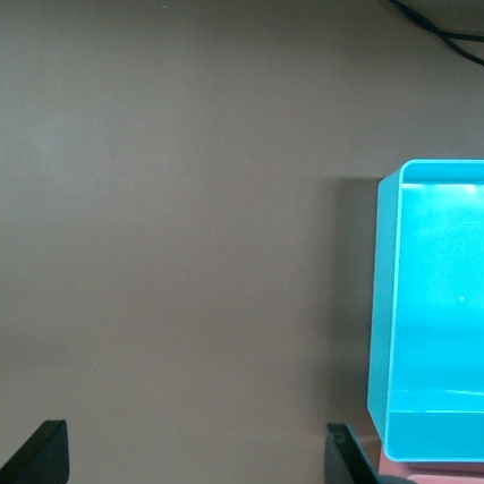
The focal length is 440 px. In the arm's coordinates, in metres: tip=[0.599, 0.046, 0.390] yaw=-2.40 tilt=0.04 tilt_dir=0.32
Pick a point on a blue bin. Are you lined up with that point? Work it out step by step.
Blue bin: pixel (384, 307)
Spot straight below the gripper: (228, 290)
Offset right in the picture ≈ 0.175 m
Offset up in the picture ≈ -0.012 m
Picture right, in the arm's axes = (cos(yaw), sin(yaw)) = (cos(-2.40), sin(-2.40)) = (-0.737, -0.675)
Picture up, in the arm's axes = (-sin(yaw), cos(yaw)) = (0.675, -0.737)
Move = offset right * picture right + offset up * picture up = 0.175 * (-0.737, -0.675) + (-0.012) * (0.675, -0.737) = (-0.137, -0.109) m
Target = tip + move = (0.599, 0.046) + (-0.137, -0.109) = (0.462, -0.063) m
Distance to move = sqrt((-0.137)^2 + (-0.109)^2) = 0.175 m
Lined up (within 0.02 m)? 0.175 >= 0.02, so no
